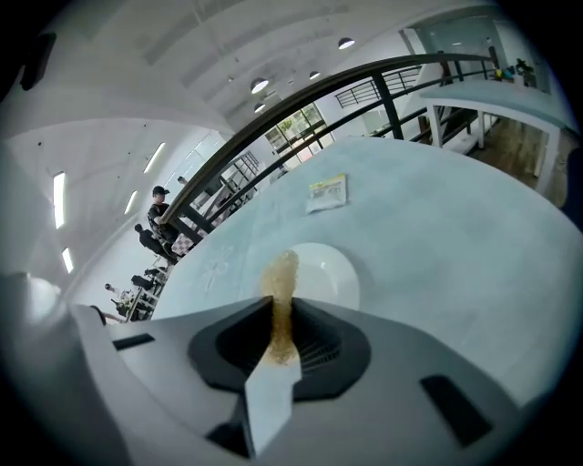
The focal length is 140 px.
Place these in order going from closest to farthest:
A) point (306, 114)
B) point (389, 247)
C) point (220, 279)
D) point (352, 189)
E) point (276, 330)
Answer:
point (276, 330)
point (389, 247)
point (352, 189)
point (220, 279)
point (306, 114)

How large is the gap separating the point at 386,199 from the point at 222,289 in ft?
1.168

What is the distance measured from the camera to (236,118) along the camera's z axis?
4.590 metres

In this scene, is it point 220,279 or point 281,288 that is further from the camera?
point 220,279

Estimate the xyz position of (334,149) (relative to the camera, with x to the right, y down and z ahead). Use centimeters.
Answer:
(17.4, -28.4, 41.8)

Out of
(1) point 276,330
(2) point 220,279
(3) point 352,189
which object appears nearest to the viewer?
(1) point 276,330

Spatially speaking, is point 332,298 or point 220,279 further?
point 220,279

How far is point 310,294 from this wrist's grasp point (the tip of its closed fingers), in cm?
7.0

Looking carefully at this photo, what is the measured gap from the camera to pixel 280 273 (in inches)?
4.40

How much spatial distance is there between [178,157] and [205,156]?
3.130ft

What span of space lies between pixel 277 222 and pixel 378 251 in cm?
22.5

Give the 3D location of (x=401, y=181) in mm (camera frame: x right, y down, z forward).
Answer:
(191, -82, 177)

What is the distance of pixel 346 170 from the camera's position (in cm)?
29.1

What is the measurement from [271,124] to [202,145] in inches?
189.31

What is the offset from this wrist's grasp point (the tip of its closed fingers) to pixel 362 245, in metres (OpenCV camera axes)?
(0.106, -0.035, 0.055)

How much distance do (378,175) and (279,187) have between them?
329 mm

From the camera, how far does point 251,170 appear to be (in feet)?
13.950

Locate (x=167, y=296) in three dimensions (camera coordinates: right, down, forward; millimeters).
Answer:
(-551, 304, 491)

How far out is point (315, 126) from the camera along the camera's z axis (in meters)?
5.297

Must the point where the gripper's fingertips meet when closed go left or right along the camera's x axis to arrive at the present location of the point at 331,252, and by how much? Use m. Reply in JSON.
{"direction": "right", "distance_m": 0.068}

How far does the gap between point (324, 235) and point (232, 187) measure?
2019 millimetres

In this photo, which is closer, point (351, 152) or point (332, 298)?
point (332, 298)

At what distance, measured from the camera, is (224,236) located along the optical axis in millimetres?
483

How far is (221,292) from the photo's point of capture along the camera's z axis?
0.271 meters

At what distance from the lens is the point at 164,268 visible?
389.7 centimetres

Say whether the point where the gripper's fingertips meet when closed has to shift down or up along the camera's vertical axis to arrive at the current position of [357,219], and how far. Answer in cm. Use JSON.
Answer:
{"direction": "up", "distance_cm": 7.1}

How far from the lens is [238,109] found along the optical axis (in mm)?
4305
